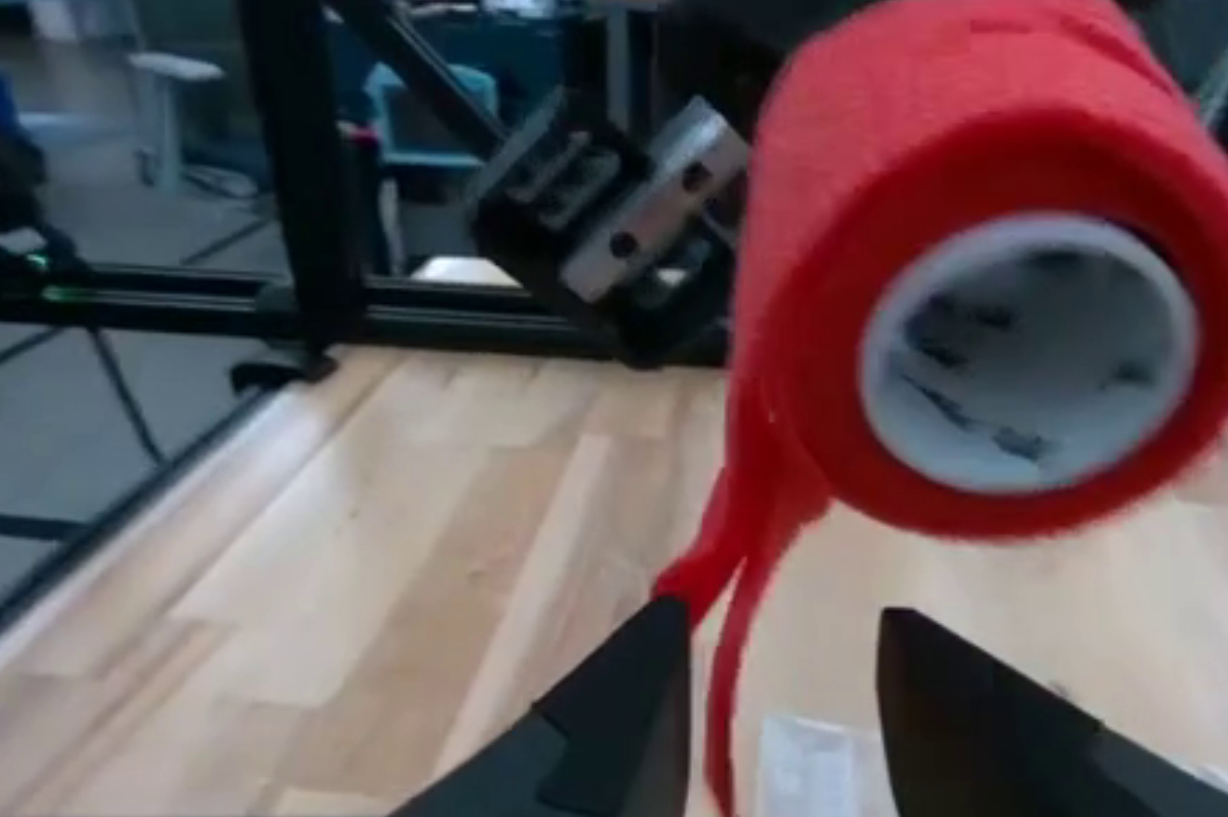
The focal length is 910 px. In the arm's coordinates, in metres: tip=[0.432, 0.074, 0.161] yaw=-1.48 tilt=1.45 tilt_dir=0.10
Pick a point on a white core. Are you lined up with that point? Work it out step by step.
White core: at (1033, 339)
Spot straight below the gripper: below the picture
Gap right in the picture ≈ 0.020 m
Gap up in the picture ≈ -0.007 m (measured in the arm's xy plane; from this camera angle, the point appears above the landing spot)
Picture right, in the arm's axes = (cos(yaw), sin(yaw)) = (cos(-1.48), sin(-1.48)) = (0.091, -0.996)
Picture up, in the arm's axes = (-sin(yaw), cos(yaw)) = (0.996, 0.091)
Move = gap right * picture right + gap up * picture up = 0.020 * (0.091, -0.996) + (-0.007) * (0.996, 0.091) = (-0.005, -0.021) m
New position = tip + move = (0.432, 0.074) + (-0.005, -0.021) = (0.427, 0.053) m
Distance to move = sqrt((-0.005)^2 + (-0.021)^2) = 0.022 m
Lined up (within 0.02 m)? 0.022 >= 0.02, so no
